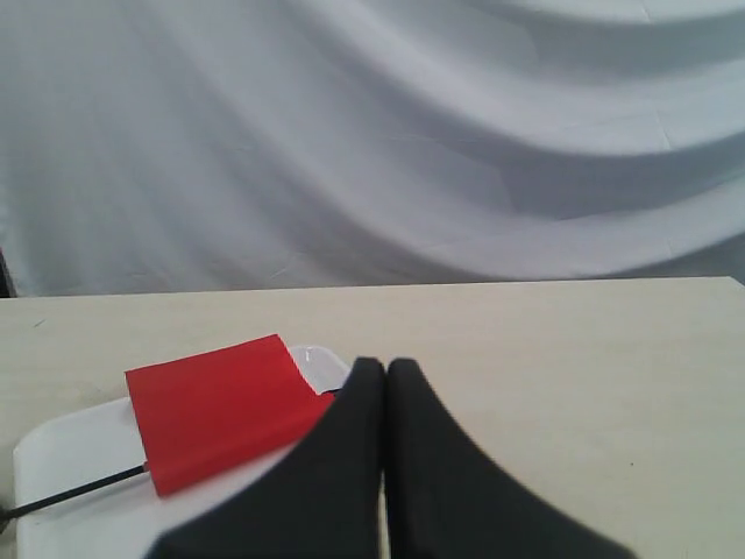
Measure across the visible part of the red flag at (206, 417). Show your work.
Physical span ≈ 13.5 cm
Edges: (141, 434), (314, 391)
Span in the image = √((314 - 141)² + (434 - 391)²) = 178 px
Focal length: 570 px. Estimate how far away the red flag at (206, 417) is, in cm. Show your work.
Distance from the camera = focal length · physical span / span in the image = 570 · 13.5 / 178 = 43.2 cm
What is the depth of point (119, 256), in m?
0.799
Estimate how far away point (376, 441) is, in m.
0.086
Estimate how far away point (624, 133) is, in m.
0.735
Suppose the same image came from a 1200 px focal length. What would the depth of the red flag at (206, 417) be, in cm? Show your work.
Distance from the camera = focal length · physical span / span in the image = 1200 · 13.5 / 178 = 91.0 cm
